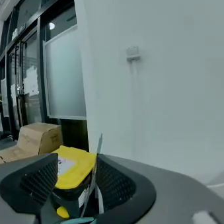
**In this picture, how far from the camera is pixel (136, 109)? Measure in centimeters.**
Roughly 66.7 cm.

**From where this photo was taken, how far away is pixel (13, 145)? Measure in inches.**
It's about 62.4 in away.

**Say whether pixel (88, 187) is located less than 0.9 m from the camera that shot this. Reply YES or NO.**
YES.

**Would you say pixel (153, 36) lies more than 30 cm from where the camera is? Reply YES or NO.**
YES.

